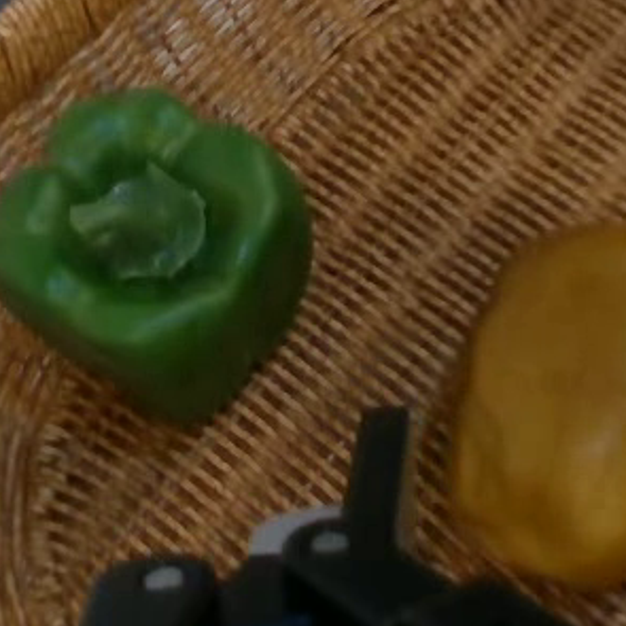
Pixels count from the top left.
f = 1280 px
Would sliding the potato rightward in the image start closing the horizontal gap to the green pepper at <153, 245>? no
To remove the potato from the shot by discarding one half, left or right, which half goes? right
Suppose a haze effect is added that grows stronger toward the top of the picture; which of the green pepper at <153, 245> or the potato looks hazier? the green pepper
Scanning this photo from bottom to top, which of the potato or the green pepper at <153, 245> do you reach last? the green pepper
